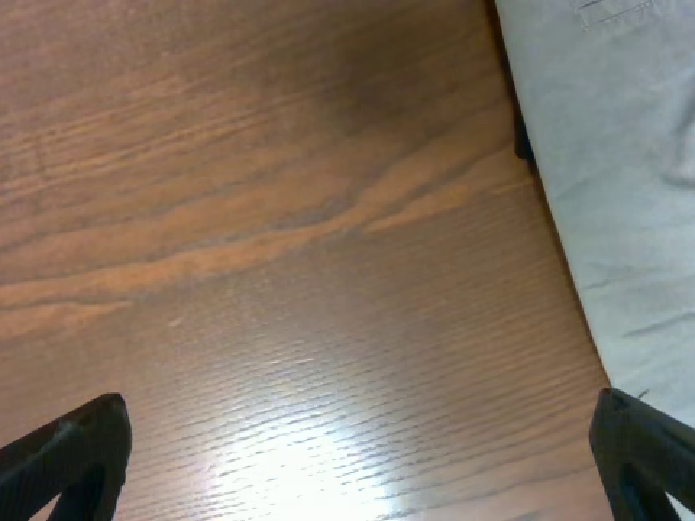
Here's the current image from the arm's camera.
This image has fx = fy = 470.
Q: Which of the point at (630, 277) and the point at (149, 196) is at the greater distance from the camera?
A: point at (149, 196)
Q: From this vantage point, how far off is the point at (466, 197) (millimeters)? Leave out the unit.
A: 266
Q: Estimate how far from the lens the point at (349, 323) is. (in millimeters) Leave out the unit.
A: 269
Q: Give me the range from the camera to the point at (267, 427). (in millimeters) Leave out the unit.
A: 271
Q: Please report the distance between the lens and the point at (527, 190). (in millimeters) Leave out the unit.
A: 265
Q: In this picture, how far from the camera is the point at (592, 379) (millimeters)? Leave out the unit.
A: 264
Q: Let me check the distance from the point at (349, 323) to the point at (149, 196). (in millimeters) Leave out the unit.
A: 137
